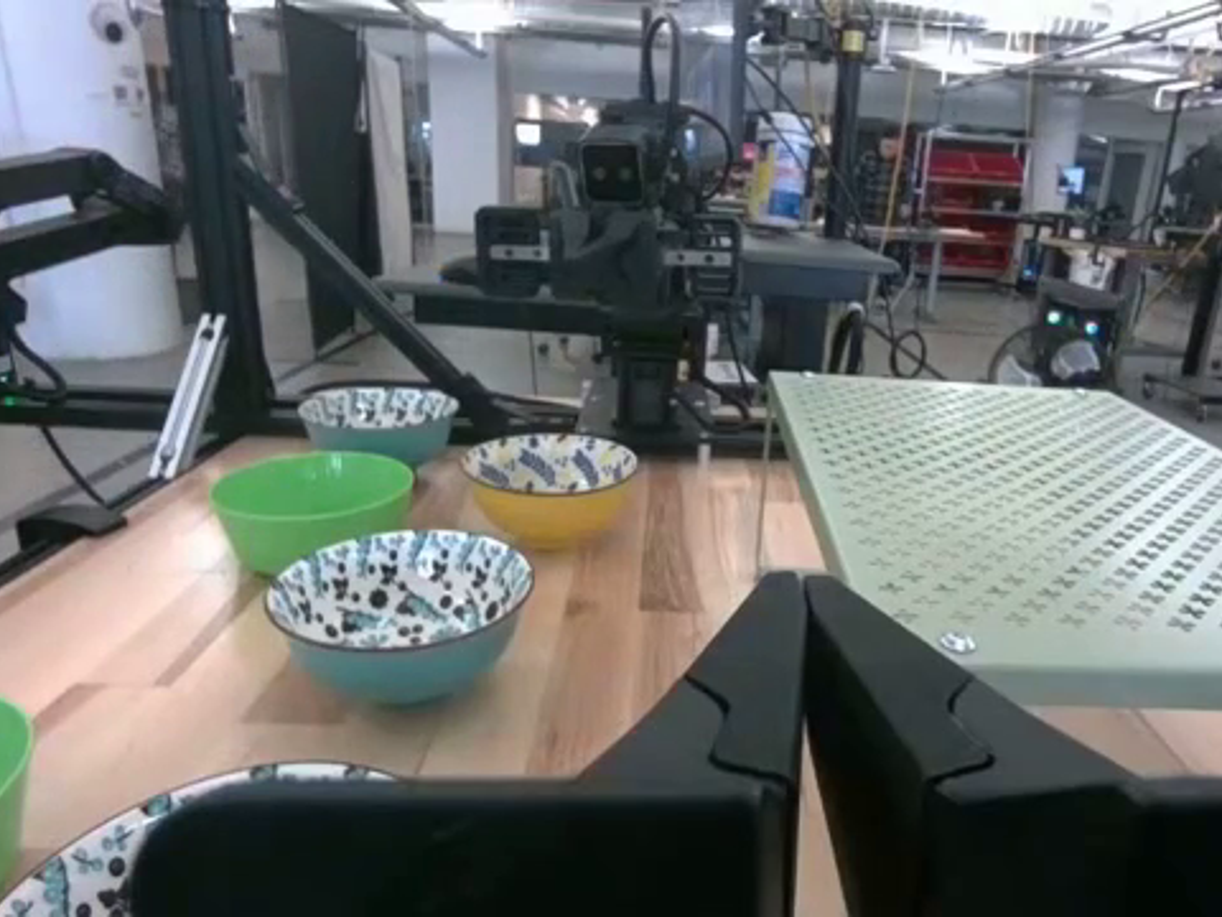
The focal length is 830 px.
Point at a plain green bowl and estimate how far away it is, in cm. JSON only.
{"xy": [296, 495], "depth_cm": 55.6}
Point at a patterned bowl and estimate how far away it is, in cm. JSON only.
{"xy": [357, 431], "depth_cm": 61.1}
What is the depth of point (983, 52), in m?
4.073
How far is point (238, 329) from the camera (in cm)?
71.2
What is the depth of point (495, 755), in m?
0.366
